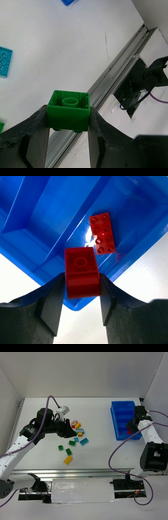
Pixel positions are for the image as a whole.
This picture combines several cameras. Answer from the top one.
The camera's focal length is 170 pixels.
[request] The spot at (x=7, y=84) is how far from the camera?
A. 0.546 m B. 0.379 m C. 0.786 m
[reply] B
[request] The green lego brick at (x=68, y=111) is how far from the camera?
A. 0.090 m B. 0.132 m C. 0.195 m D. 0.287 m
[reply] B
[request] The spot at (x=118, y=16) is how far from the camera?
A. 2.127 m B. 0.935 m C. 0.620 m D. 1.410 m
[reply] C
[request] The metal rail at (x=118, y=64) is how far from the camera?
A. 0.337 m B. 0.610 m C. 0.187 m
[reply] B
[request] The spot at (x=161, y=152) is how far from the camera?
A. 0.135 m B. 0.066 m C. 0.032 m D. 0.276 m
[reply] C
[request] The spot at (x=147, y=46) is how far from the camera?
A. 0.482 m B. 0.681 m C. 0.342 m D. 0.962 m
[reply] B
